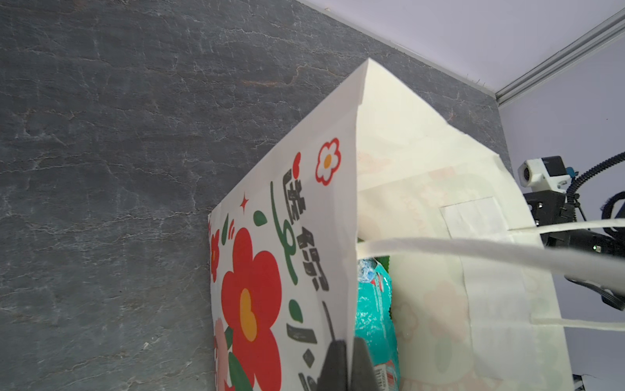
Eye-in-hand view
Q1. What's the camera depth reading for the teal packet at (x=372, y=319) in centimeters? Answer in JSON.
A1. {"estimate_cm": 19.9}

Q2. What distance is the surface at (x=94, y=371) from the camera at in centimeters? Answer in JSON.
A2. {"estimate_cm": 25.9}

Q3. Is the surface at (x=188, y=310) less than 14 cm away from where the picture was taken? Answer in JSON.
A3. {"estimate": false}

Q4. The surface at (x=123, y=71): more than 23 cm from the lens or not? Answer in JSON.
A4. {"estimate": true}

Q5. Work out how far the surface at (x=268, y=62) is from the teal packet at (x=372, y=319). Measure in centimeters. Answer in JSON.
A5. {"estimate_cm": 38.4}

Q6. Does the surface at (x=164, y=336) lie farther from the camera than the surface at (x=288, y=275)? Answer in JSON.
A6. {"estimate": true}

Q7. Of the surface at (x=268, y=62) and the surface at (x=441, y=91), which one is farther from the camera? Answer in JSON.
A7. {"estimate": "surface at (x=441, y=91)"}

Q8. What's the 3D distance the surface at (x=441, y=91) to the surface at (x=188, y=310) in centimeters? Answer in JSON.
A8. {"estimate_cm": 64.8}

